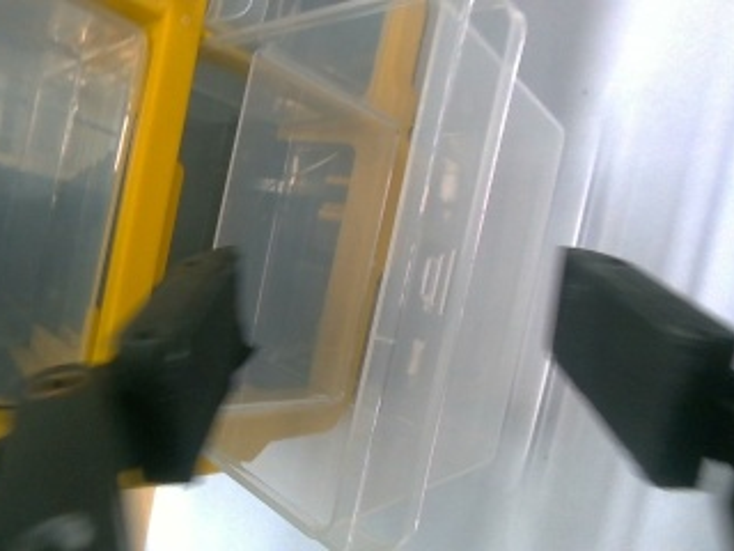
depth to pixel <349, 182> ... 8 inches
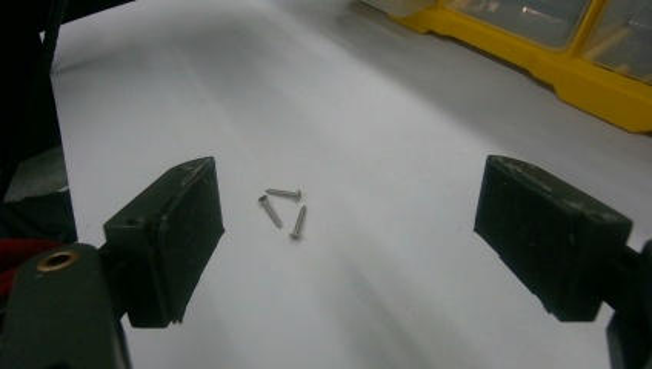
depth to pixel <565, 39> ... 9 inches
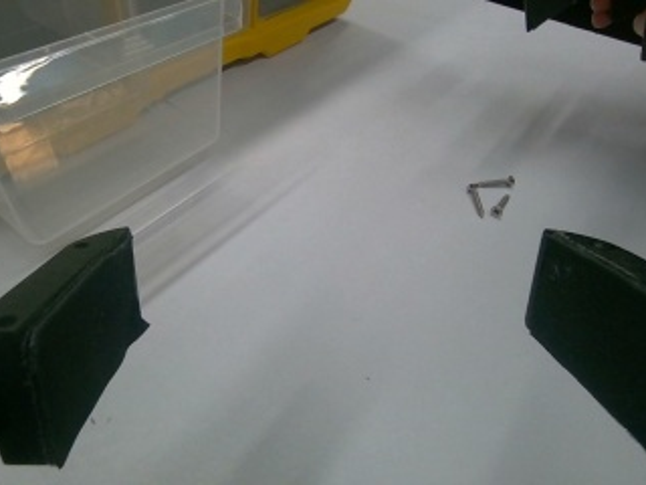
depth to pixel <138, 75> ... 7 inches
